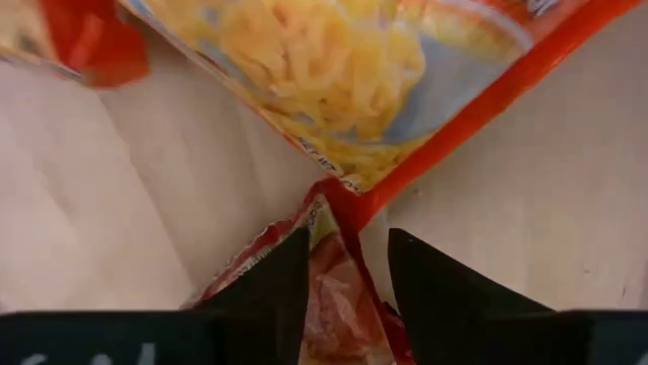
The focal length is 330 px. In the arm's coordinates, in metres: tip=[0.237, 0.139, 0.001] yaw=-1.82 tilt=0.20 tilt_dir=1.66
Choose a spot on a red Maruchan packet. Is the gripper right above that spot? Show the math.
Red Maruchan packet: at (66, 35)
Spot straight below the gripper: (353, 240)
Gap right in the image ≈ -0.060 m
Gap up in the image ≈ 0.061 m
Image right, in the arm's axes = (cos(yaw), sin(yaw)) = (cos(-1.82), sin(-1.82)) = (-0.247, -0.969)
Image up, in the arm's axes = (-sin(yaw), cos(yaw)) = (0.969, -0.247)
Move = gap right × image right + gap up × image up = -0.060 × (-0.247, -0.969) + 0.061 × (0.969, -0.247) = (0.074, 0.043) m
Goal = tip + move = (0.237, 0.139) + (0.074, 0.043) = (0.311, 0.182) m
Distance to move = √(0.074² + 0.043²) = 0.086 m
Lined up (within 0.02 m)? 0.086 ≥ 0.02, so no
